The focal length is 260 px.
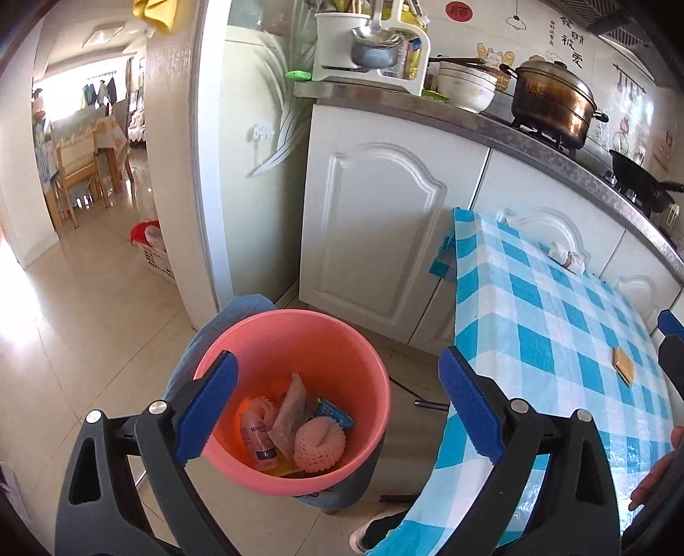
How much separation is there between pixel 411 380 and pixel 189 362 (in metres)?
0.73

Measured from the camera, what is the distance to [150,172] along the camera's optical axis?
477 millimetres

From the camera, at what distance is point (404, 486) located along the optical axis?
540 millimetres

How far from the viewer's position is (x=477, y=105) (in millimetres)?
392

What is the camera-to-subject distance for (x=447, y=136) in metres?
0.44

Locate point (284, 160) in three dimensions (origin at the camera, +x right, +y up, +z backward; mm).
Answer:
(-143, 321, -647)

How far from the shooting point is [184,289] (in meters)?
0.69

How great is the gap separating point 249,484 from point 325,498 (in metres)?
0.26

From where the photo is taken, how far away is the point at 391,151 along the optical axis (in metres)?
0.51

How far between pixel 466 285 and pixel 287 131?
554 millimetres

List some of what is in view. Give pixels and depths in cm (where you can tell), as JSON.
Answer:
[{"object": "crumpled greyish-brown wrapper", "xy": [290, 410], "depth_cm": 33.8}, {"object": "blue packet", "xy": [336, 412], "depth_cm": 35.8}, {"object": "pink foam fruit net", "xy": [321, 442]}, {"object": "round salmon-pink plastic bucket", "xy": [299, 337], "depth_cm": 35.0}, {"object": "tiled floor", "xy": [86, 324]}, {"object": "small pink bottle", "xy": [258, 436], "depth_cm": 31.5}]

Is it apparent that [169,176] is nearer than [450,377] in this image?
No

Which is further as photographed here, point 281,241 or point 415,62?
point 281,241

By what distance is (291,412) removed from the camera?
13.27 inches

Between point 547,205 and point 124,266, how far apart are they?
1720 mm

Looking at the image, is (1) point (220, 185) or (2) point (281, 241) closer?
(1) point (220, 185)

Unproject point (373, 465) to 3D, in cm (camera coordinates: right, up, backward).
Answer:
(6.7, -34.8, -39.6)

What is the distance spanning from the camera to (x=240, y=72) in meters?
0.38
